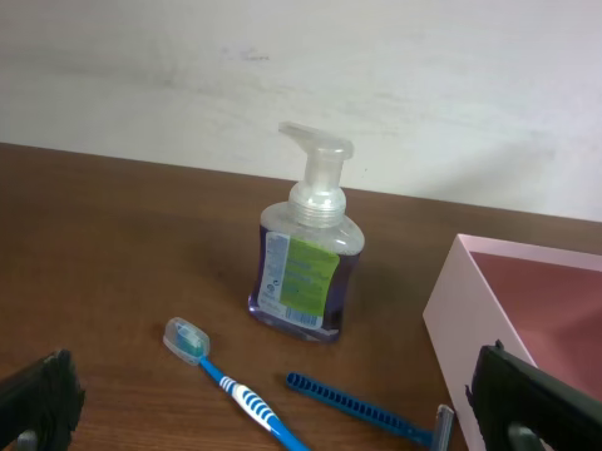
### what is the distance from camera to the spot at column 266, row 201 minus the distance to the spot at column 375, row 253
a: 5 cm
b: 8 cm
b: 8 cm

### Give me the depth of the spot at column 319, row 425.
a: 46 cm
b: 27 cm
b: 27 cm

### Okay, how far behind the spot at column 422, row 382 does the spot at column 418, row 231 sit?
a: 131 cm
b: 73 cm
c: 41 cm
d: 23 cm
d: 23 cm

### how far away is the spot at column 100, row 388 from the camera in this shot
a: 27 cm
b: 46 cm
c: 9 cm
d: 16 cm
a: 27 cm

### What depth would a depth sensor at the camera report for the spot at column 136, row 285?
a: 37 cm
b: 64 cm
a: 37 cm

